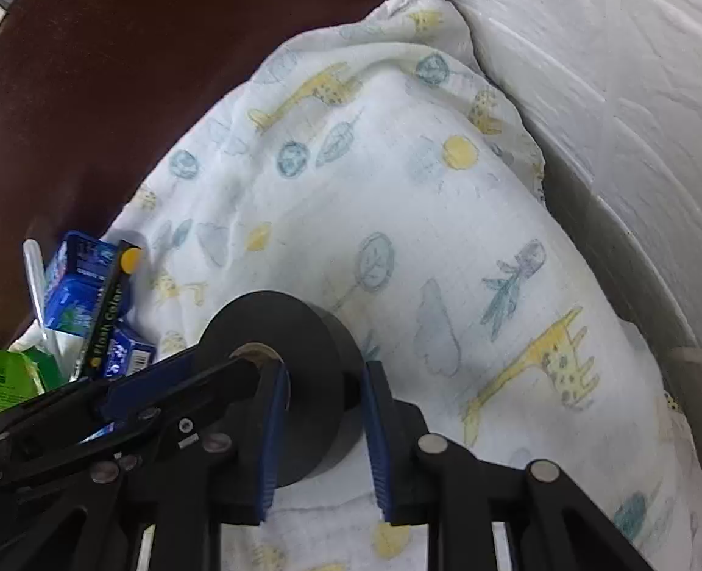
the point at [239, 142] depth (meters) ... 0.184
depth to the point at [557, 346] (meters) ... 0.107
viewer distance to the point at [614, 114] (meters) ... 0.126
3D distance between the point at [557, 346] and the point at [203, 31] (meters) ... 0.211
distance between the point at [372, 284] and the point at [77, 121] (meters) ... 0.188
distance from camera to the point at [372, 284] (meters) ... 0.146
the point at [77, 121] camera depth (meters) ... 0.157
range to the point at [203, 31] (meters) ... 0.151
